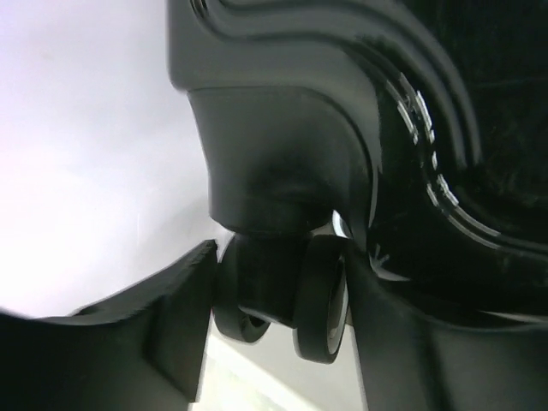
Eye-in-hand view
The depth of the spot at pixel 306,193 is 9.2 centimetres.
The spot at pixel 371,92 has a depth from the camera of 7.0 centimetres.
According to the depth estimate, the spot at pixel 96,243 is 29.8 centimetres from the camera.
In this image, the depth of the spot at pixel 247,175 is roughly 9.9 centimetres.
